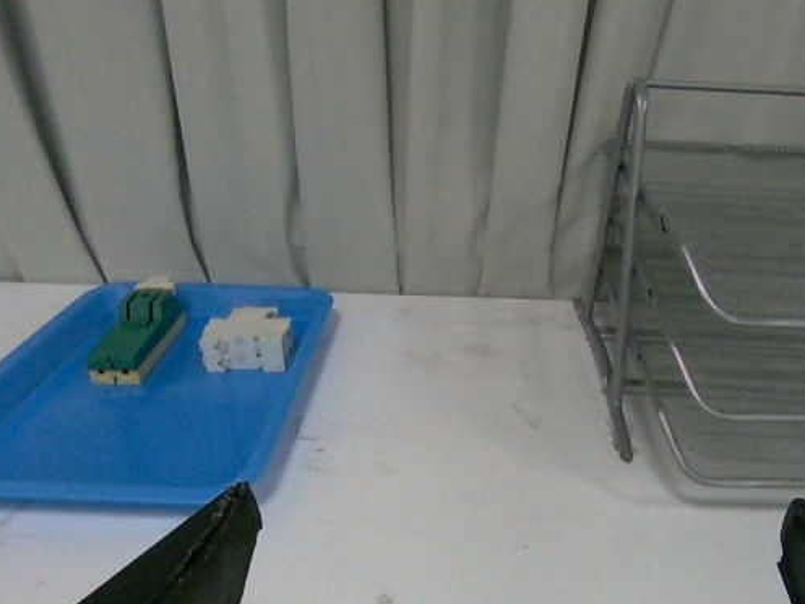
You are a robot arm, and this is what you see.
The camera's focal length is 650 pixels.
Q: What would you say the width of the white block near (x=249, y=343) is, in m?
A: Around 0.084 meters, I'd say.
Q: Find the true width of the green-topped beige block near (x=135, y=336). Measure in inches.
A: About 2.3 inches across.
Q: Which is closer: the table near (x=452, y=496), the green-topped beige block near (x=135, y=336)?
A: The table is nearer the lens.
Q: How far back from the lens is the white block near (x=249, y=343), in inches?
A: Maybe 23.4 inches.
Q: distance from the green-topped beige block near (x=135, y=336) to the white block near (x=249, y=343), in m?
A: Around 0.112 meters, point to point.
